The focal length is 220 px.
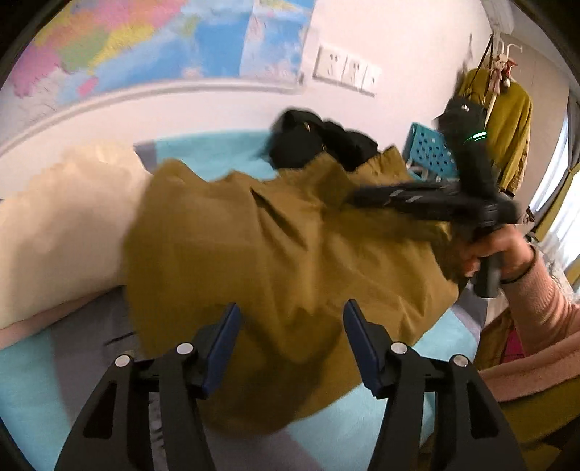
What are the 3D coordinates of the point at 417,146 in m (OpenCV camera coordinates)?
(0.559, -0.440, 0.788)

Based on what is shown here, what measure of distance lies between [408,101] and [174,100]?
30.66 inches

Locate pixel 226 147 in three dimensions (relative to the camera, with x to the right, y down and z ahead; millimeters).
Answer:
(-126, -193, 391)

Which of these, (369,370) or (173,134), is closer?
(369,370)

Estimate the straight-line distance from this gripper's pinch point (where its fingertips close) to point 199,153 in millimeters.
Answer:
355

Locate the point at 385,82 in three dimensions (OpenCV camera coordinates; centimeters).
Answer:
(29.7, -51.0, 50.1)

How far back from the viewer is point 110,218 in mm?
140

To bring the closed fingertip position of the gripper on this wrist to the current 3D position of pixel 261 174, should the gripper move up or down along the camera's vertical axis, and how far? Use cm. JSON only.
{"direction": "up", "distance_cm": 15.5}

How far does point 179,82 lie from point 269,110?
0.672 ft

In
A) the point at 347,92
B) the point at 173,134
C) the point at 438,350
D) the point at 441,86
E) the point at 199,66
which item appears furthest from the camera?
the point at 441,86

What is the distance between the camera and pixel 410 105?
634 mm

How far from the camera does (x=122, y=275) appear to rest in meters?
0.145

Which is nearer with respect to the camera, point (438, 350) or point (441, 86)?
point (438, 350)

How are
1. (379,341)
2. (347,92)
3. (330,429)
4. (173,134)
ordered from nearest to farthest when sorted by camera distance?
(379,341) < (330,429) < (173,134) < (347,92)

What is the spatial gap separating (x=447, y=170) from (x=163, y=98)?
0.989 meters

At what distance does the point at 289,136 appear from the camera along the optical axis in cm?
37.4

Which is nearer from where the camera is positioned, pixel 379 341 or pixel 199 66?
pixel 379 341

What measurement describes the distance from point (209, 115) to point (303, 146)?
7.57 inches

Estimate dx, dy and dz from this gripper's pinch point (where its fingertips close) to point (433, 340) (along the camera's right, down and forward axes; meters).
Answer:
(0.152, 0.065, 0.053)

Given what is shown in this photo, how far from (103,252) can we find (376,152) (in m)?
0.484

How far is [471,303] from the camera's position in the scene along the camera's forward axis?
0.230m

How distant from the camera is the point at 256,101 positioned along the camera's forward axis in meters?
0.380

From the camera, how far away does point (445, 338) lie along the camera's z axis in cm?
18.6

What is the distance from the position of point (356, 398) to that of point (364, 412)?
1.4 cm

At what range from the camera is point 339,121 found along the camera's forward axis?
1.749 ft

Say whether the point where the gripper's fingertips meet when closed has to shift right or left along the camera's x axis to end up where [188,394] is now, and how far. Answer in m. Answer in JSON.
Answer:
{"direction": "left", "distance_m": 0.030}

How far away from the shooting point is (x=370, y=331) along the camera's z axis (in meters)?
0.083
